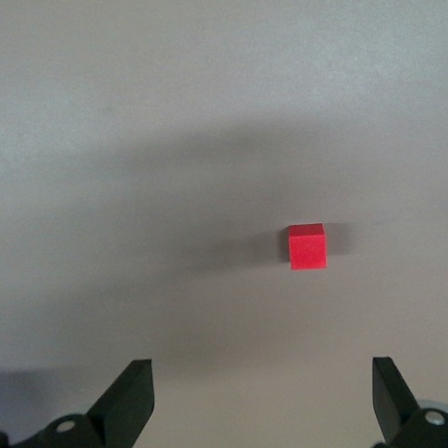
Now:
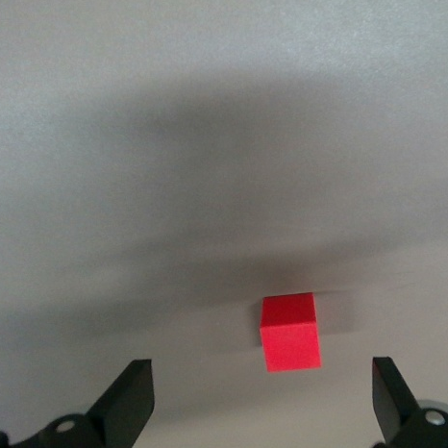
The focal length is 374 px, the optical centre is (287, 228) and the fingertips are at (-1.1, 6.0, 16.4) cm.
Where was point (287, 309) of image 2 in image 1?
[305, 229]
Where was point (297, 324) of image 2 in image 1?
[312, 235]
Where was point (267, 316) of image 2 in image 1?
[293, 232]
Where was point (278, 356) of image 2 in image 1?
[298, 257]
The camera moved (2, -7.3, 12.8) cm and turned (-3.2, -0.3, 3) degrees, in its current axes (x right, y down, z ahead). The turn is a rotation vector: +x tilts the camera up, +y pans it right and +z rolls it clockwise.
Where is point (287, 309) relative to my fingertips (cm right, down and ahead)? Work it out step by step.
Same point in image 1: (305, 229)
Lens distortion: small
With the camera's turn undone = (305, 229) rotated by (3.2, 0.3, -3) degrees = (306, 207)
Disparity in y = 207 - 309 = -102 px
Pixels from centre = 207 - 228 = -21 px
Depth = (focal length · move down - pixels from centre · move ahead) / disparity = (374 · (-7.3) - (-21) · 12.8) / (-102) = (-2730.2 - (-268.8)) / (-102) = -2461.4 / (-102) = 24.1 cm
Right of the camera = (x - centre x) · depth / focal length = (287 - 287) · 24.1 / 374 = 0.0 cm
Down from the camera = (y - centre y) · depth / focal length = (309 - 228) · 24.1 / 374 = 5.2 cm
From the fingertips = (right, down, depth) - fingertips = (0.0, 5.2, 24.1) - (-1.1, 6.0, 16.4) = (1.1, -0.8, 7.7) cm
If I closed now, would that point be between the fingertips? no
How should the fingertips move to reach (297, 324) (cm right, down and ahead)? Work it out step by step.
Same point in image 1: (312, 235)
Lens distortion: small
With the camera's turn undone = (312, 235) rotated by (3.2, 0.3, -3) degrees = (314, 213)
Disparity in y = 213 - 324 = -111 px
Pixels from centre = 213 - 228 = -15 px
Depth = (focal length · move down - pixels from centre · move ahead) / disparity = (374 · (-7.3) - (-15) · 12.8) / (-111) = (-2730.2 - (-192)) / (-111) = -2538.2 / (-111) = 22.9 cm
Right of the camera = (x - centre x) · depth / focal length = (297 - 287) · 22.9 / 374 = 0.6 cm
Down from the camera = (y - centre y) · depth / focal length = (324 - 228) · 22.9 / 374 = 5.9 cm
From the fingertips = (right, down, depth) - fingertips = (0.6, 5.9, 22.9) - (-1.1, 6.0, 16.4) = (1.7, -0.1, 6.5) cm
If I closed now, would that point be between the fingertips? no
